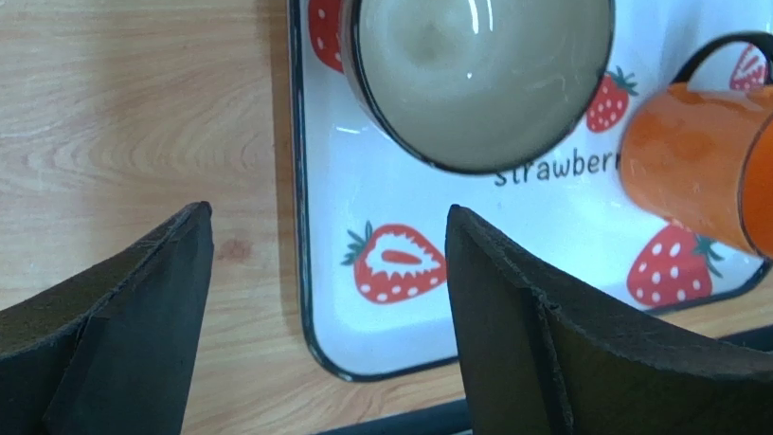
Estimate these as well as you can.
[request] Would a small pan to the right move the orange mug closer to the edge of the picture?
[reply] No
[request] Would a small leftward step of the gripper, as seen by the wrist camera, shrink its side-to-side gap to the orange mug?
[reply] No
